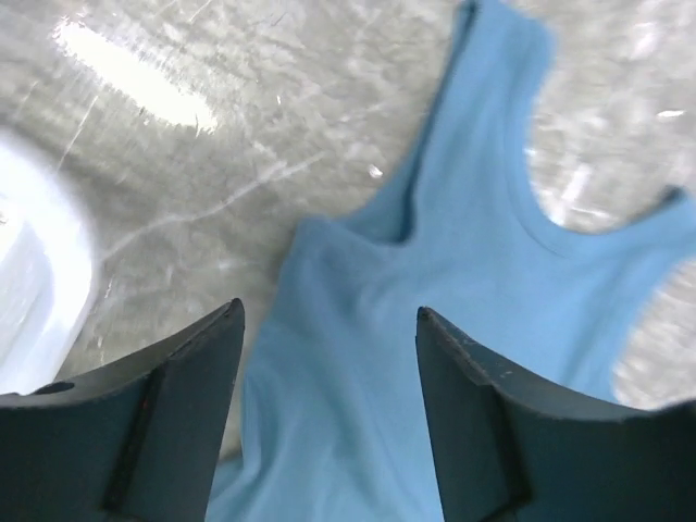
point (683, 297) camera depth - 39.6 cm
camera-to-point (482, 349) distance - 10.4 cm
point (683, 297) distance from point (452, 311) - 25.9 cm
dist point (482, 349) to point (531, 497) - 4.4 cm
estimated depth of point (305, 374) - 27.3 cm
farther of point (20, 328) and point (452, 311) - point (452, 311)
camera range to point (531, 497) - 6.2 cm
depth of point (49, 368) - 21.8 cm
